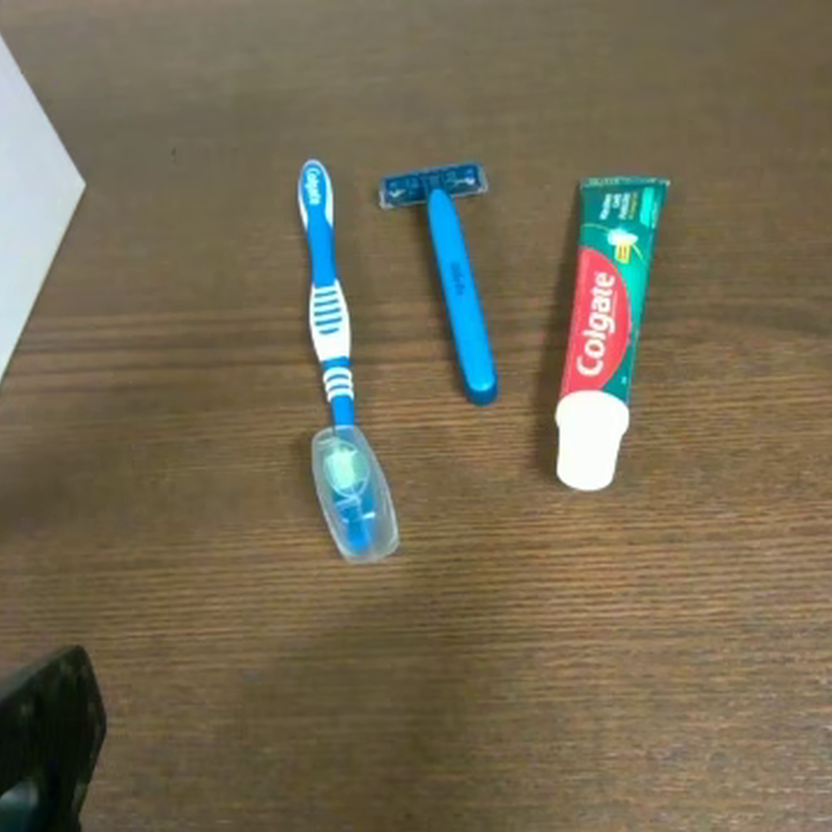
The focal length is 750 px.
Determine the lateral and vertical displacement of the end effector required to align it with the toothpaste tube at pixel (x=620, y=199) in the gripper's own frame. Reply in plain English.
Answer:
Move 0.060 m to the right and 0.027 m up.
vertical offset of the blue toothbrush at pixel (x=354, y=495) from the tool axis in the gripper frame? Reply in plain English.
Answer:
The up/down offset of the blue toothbrush at pixel (x=354, y=495) from the tool axis, in the tool frame, is 0.035 m down.
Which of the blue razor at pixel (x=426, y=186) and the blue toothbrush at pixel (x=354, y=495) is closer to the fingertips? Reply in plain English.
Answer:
Looks like the blue toothbrush.
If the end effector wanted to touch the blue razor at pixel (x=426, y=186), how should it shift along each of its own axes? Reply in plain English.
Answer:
Using the gripper's own axes, the move from the fingertips to the blue razor at pixel (x=426, y=186) is 0.014 m to the left, 0.029 m up and 0.241 m forward.
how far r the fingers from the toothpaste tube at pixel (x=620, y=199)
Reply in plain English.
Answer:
The gap is 0.229 m.
